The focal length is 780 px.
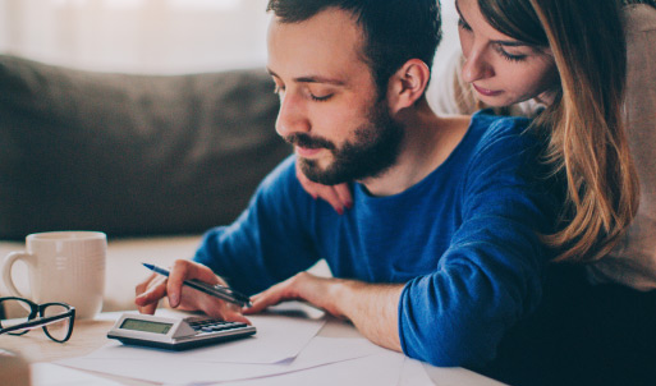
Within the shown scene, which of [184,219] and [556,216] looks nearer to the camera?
[556,216]

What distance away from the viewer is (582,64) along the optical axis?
103 centimetres

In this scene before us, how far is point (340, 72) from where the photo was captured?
1.14 meters

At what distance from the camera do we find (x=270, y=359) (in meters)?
0.82

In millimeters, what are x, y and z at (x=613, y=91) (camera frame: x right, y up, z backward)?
(390, 139, -1048)

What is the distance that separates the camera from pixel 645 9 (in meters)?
1.11

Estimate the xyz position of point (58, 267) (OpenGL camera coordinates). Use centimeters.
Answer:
(-35, -10, -102)

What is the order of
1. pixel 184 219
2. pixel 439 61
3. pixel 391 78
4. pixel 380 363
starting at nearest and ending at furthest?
pixel 380 363
pixel 391 78
pixel 184 219
pixel 439 61

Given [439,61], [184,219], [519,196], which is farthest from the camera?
[439,61]

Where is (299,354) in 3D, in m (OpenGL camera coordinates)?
(-0.03, -0.18, -0.85)

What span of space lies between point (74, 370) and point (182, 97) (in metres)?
1.64

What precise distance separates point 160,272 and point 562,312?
23.5 inches

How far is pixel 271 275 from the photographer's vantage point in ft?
4.58

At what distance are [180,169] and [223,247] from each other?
0.91 metres

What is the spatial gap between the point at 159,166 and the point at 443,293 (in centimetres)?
145

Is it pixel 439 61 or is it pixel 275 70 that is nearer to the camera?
pixel 275 70

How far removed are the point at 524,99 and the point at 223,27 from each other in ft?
5.36

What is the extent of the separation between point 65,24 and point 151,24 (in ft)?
0.87

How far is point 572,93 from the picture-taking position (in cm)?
103

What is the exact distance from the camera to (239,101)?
236 centimetres

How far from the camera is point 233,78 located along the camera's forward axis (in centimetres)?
238

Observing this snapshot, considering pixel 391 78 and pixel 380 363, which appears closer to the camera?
pixel 380 363

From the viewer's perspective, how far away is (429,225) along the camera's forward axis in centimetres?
119
